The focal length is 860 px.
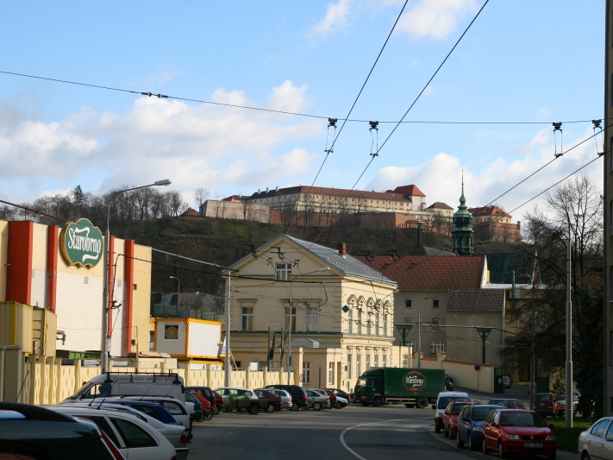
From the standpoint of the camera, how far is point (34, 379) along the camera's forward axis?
29485mm

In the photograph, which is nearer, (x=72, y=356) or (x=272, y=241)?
(x=72, y=356)

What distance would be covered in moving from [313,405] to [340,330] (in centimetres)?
1501

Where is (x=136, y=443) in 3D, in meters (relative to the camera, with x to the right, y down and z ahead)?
(-2.29, 2.87, 11.59)

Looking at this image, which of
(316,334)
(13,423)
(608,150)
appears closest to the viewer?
(13,423)

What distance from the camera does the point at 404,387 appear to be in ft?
201

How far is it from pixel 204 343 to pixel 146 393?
3744 centimetres

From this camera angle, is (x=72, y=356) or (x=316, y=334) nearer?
(x=72, y=356)

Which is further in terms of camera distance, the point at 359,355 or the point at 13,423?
the point at 359,355

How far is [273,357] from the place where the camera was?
217ft

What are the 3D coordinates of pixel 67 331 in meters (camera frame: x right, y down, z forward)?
(-12.77, 5.44, 46.03)

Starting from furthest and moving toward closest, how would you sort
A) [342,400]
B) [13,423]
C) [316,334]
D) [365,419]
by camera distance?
1. [316,334]
2. [342,400]
3. [365,419]
4. [13,423]

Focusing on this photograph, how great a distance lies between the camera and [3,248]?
43.1 metres

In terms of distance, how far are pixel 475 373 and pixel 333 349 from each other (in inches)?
744

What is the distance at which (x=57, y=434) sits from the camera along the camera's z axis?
3.85 meters

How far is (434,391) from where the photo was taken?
2418 inches

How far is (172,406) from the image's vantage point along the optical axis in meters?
20.1

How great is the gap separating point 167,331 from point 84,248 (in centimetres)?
1220

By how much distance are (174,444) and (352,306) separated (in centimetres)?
5374

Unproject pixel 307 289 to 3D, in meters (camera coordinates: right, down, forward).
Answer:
(0.07, 4.72, 68.13)

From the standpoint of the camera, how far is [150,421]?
15134 millimetres

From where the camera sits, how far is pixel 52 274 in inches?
1767

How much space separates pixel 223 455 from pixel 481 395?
185ft
